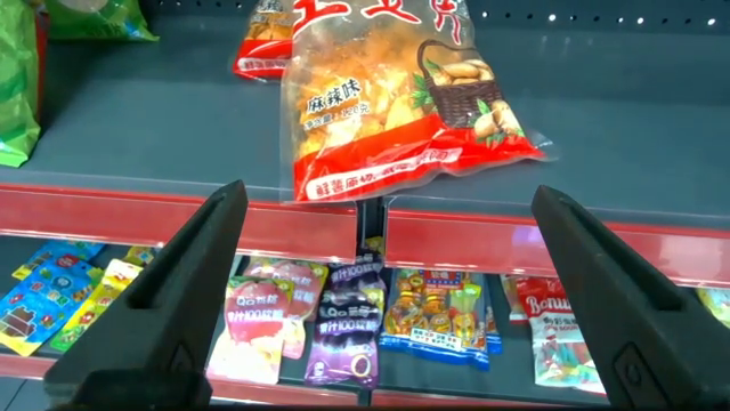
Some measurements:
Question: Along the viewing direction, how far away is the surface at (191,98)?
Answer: I'd say 33.6 centimeters.

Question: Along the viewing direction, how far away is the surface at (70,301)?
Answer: I'd say 54.9 centimeters.

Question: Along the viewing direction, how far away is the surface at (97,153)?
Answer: I'd say 28.6 centimeters.

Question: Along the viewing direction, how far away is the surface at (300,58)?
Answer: I'd say 24.0 centimeters.

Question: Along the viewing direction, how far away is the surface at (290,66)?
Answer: I'd say 24.5 centimeters.

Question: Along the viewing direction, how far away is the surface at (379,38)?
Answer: I'd say 23.9 centimeters.

